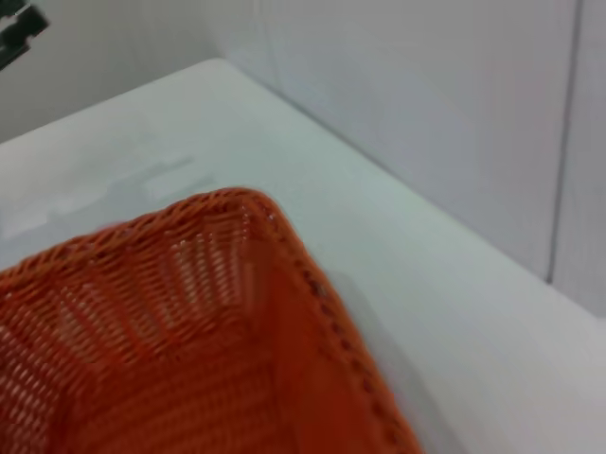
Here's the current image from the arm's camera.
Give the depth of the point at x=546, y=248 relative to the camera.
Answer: Somewhere near 0.362 m.
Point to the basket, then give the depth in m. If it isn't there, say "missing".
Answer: x=189, y=283, 0.373 m
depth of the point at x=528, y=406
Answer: The depth is 0.316 m.
